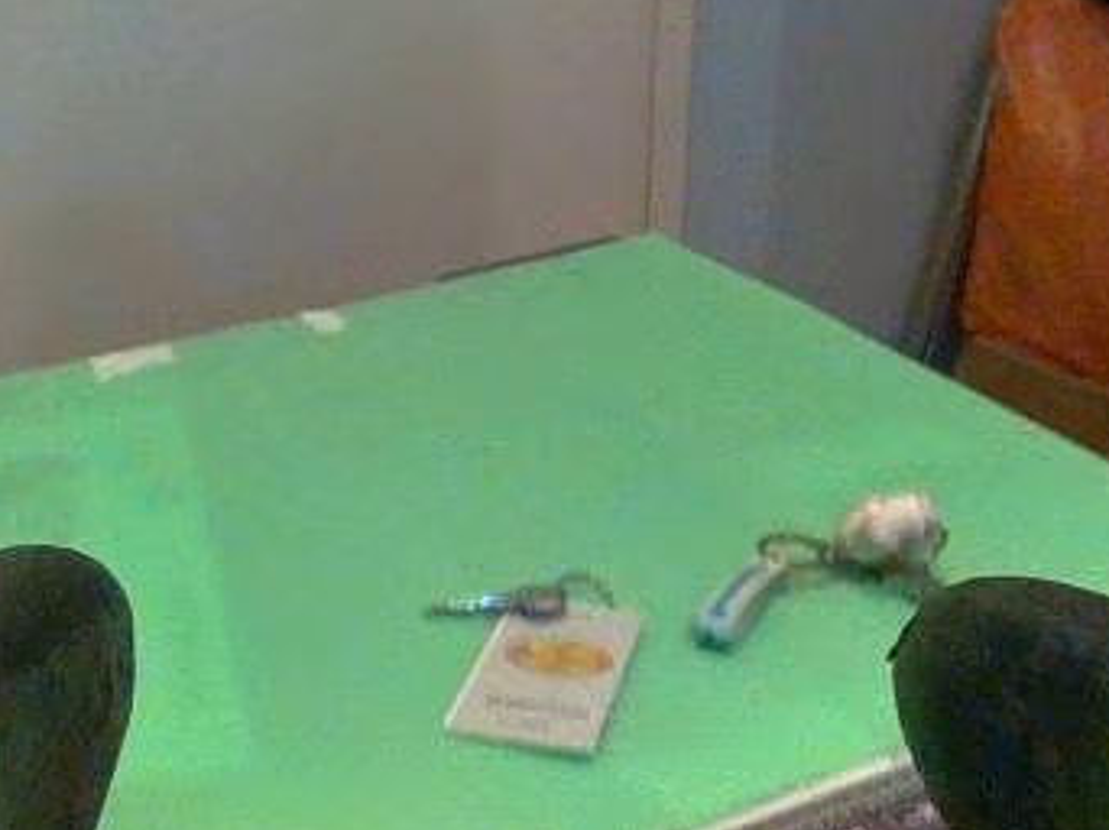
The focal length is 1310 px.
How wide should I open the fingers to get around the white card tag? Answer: Around 0.050 m
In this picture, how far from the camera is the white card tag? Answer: Around 0.456 m
